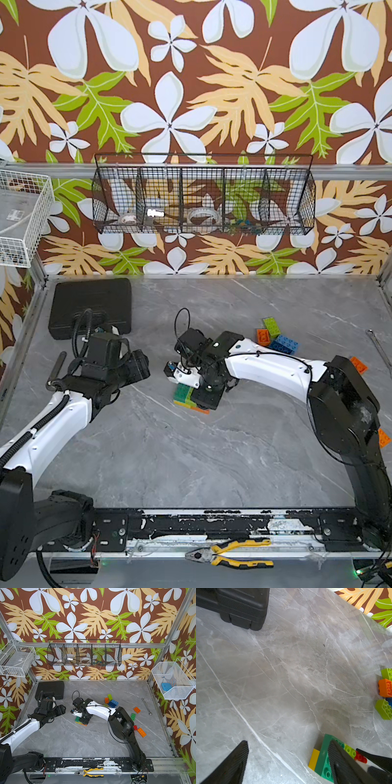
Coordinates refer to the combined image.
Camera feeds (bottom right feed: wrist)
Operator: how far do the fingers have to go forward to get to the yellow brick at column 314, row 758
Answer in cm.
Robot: It's 6.4 cm.
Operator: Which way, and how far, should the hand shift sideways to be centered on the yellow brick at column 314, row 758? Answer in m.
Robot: Approximately 0.050 m right.
